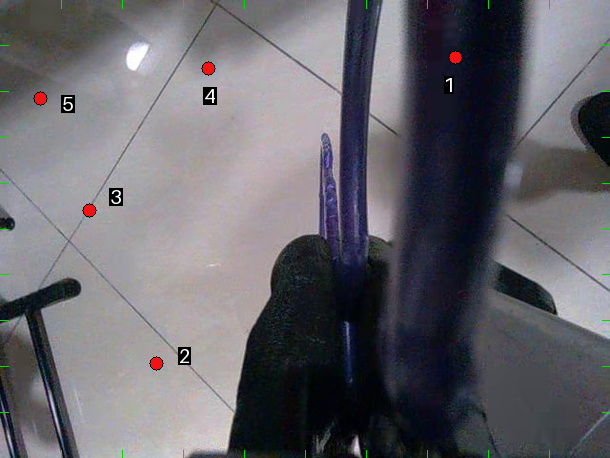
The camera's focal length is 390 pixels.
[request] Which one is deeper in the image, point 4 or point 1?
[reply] My answer is point 4.
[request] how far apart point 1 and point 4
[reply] About 71.7 centimetres, straight-line.
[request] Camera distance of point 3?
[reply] 81.6 centimetres from the camera.
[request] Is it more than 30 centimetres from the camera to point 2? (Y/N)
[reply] Y
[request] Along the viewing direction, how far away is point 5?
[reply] Looks like 87.4 centimetres.
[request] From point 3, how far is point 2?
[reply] Somewhere around 34.8 centimetres.
